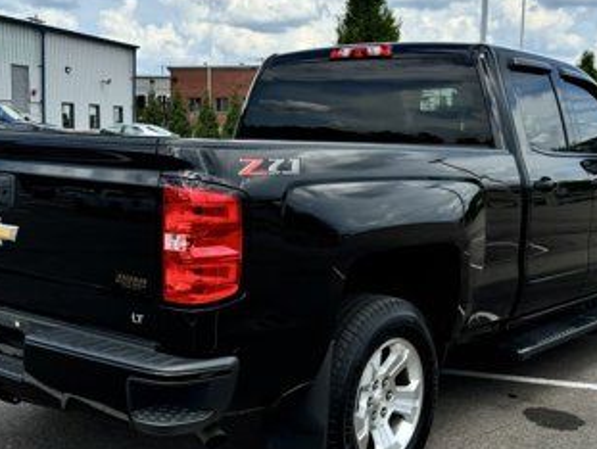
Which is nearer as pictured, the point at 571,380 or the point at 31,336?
the point at 31,336

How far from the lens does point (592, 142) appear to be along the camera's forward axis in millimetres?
5603

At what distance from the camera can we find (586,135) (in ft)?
18.2

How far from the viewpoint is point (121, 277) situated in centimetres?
311

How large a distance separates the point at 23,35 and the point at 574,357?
3836cm

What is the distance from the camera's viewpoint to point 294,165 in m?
3.26

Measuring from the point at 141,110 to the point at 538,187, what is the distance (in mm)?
60176

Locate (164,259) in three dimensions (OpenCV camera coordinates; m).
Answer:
(-0.44, 0.12, 2.98)

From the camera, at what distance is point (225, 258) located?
300 cm

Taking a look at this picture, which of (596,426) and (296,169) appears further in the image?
(596,426)

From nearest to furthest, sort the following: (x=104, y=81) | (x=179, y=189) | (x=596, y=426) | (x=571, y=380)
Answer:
(x=179, y=189) < (x=596, y=426) < (x=571, y=380) < (x=104, y=81)

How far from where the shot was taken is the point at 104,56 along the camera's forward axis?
4805 centimetres

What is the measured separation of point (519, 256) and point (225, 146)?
6.94 feet

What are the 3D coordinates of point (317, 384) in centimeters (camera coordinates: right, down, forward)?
(7, 60, 341)

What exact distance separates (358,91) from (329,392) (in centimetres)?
203

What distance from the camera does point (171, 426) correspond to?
2.92 meters

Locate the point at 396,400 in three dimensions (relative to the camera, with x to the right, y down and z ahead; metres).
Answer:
(0.42, 0.75, 3.87)

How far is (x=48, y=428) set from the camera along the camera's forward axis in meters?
4.52

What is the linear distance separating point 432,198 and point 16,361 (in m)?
1.82

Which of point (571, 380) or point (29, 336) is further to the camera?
point (571, 380)

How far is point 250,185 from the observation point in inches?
121

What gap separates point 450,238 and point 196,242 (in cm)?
143

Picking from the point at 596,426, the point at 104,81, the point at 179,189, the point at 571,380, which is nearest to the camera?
the point at 179,189
